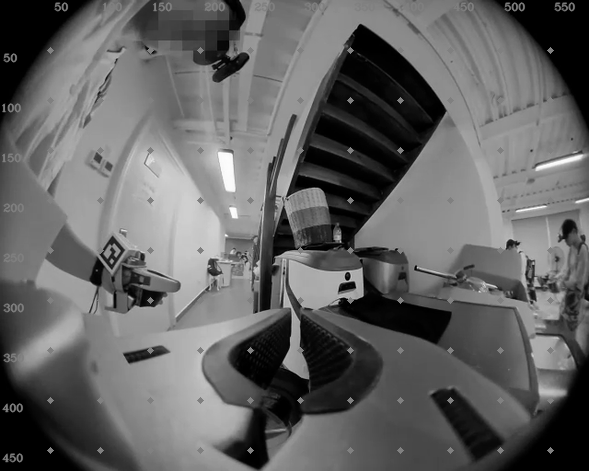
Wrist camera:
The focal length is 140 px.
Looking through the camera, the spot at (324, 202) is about one thousand forty-two millimetres away.
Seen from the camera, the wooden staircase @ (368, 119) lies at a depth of nine hundred twenty-three millimetres.
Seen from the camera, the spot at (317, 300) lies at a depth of seven hundred forty-eight millimetres.
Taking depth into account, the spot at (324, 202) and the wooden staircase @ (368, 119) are nine hundred twenty-two millimetres apart.
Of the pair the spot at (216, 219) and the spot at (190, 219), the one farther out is the spot at (216, 219).
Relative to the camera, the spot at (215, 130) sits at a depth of one thousand one hundred fifty-nine millimetres.
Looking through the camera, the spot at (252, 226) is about four thousand one hundred ten millimetres away.
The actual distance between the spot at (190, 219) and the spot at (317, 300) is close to two thousand four hundred four millimetres.
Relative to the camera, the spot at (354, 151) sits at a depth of one thousand one hundred sixty-nine millimetres.
